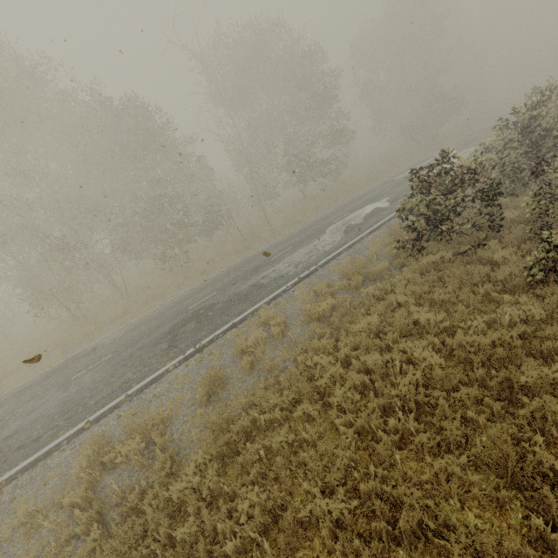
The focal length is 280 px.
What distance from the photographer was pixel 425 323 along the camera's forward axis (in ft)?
20.5

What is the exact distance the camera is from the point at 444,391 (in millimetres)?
4918

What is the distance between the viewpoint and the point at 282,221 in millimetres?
24125

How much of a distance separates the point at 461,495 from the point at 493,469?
535 mm

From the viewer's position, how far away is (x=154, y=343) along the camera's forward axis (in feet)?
35.1

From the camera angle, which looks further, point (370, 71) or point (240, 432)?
point (370, 71)

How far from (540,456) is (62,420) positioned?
1097 cm

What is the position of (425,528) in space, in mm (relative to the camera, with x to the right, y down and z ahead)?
(1778, 3023, 3377)

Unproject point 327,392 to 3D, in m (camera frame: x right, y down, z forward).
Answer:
(0.99, 2.34, 5.73)

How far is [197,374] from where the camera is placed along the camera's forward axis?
323 inches

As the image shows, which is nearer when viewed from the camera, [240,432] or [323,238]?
[240,432]

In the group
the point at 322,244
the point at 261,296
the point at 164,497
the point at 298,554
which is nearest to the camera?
the point at 298,554

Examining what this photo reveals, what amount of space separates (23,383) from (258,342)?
38.7ft

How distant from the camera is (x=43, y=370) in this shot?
1330 centimetres

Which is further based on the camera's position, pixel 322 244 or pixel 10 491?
pixel 322 244

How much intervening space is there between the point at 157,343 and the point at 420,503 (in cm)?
973

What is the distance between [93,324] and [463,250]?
18.1 m

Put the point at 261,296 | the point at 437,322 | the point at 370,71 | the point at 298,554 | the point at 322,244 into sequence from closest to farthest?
the point at 298,554, the point at 437,322, the point at 261,296, the point at 322,244, the point at 370,71

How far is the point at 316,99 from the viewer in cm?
2386

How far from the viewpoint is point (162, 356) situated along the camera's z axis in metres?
9.62

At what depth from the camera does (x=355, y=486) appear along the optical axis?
423 cm
